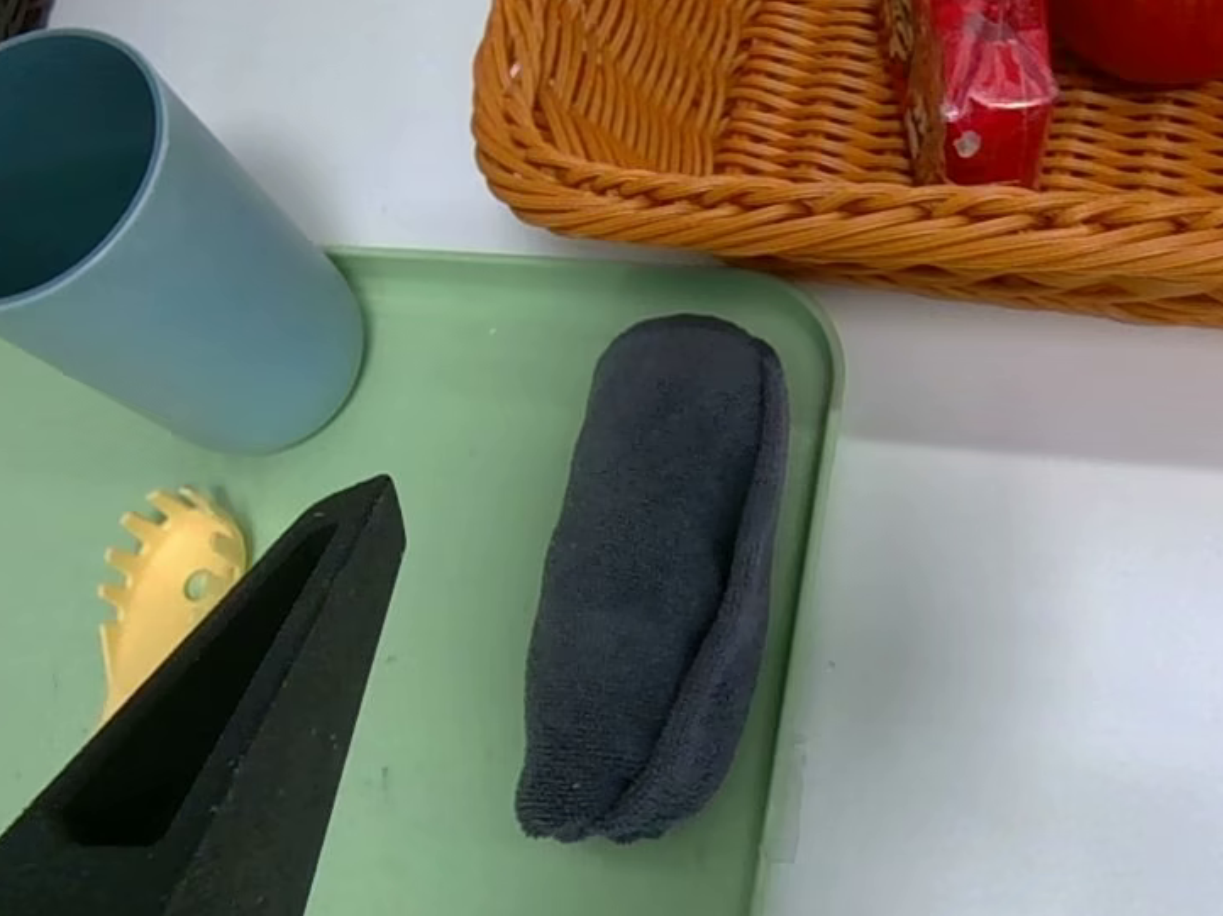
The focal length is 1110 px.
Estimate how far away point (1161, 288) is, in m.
0.282
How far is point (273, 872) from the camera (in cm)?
9.1
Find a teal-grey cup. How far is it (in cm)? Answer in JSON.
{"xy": [77, 219], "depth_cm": 28.8}
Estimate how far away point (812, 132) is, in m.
0.322
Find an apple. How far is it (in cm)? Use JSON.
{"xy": [1167, 7], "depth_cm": 26.3}
